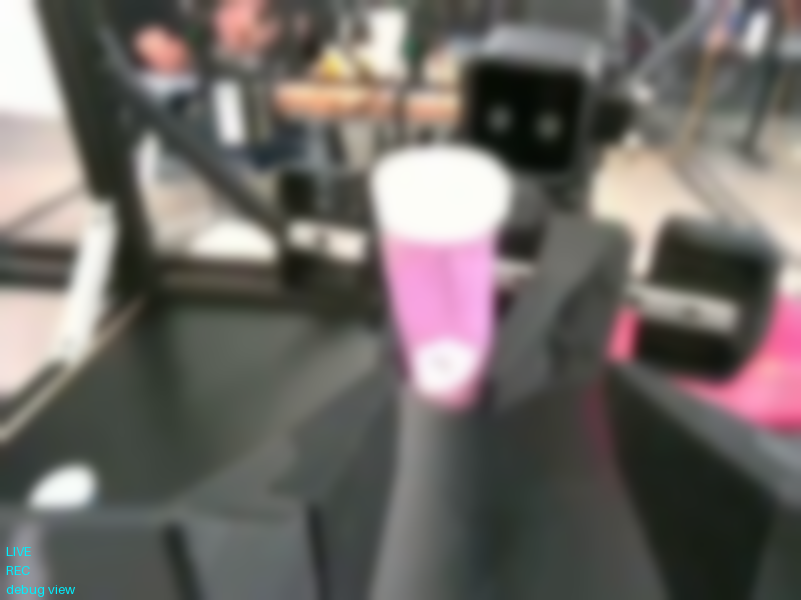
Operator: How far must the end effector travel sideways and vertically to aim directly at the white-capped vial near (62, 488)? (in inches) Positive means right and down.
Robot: [-9.0, 5.8]
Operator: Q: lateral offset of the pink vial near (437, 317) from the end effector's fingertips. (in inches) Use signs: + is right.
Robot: -0.6
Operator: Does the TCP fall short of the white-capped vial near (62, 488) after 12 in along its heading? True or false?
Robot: False
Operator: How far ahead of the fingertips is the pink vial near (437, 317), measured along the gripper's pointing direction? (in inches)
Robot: 0.4
